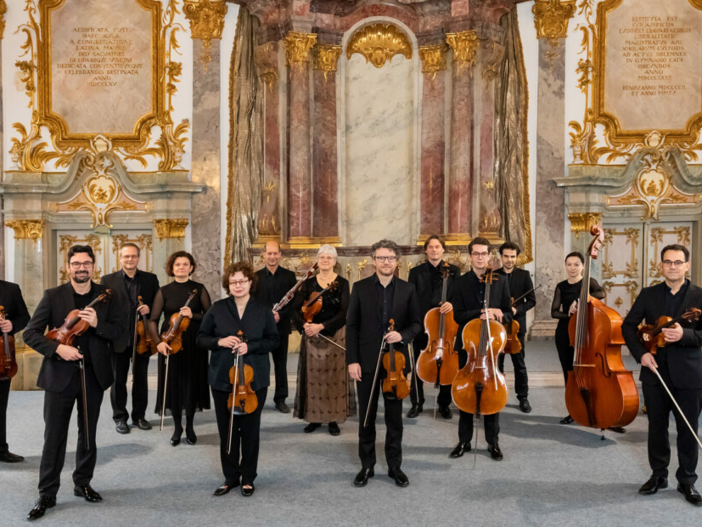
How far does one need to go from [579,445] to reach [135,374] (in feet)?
11.4

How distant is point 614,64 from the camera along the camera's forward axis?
8973mm

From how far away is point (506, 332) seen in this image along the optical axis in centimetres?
496

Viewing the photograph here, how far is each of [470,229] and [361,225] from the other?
1.51 m

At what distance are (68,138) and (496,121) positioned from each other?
5.47m

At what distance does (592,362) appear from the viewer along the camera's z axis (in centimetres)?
449

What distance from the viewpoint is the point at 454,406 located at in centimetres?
617

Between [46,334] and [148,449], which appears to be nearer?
[46,334]

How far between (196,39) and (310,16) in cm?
148

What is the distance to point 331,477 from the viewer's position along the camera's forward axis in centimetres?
442

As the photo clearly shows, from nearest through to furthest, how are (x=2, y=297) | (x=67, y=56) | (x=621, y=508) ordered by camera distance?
(x=621, y=508), (x=2, y=297), (x=67, y=56)

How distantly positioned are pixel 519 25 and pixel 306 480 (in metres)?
6.93

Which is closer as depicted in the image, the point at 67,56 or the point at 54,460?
the point at 54,460

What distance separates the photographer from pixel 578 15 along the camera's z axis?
8.98 m

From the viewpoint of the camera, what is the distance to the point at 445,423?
568cm

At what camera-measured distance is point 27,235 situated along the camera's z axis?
8625mm

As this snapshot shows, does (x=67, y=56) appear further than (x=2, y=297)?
Yes

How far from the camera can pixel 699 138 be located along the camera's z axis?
886cm

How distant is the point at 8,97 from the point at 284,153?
3424 millimetres

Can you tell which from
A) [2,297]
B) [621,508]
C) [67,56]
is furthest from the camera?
[67,56]

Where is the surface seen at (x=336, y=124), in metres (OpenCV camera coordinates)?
(-0.19, -1.88, 9.39)

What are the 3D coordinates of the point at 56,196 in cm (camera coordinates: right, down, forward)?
(-364, -82, 872)

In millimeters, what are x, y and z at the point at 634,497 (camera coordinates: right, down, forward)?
(1652, 1362, 3966)
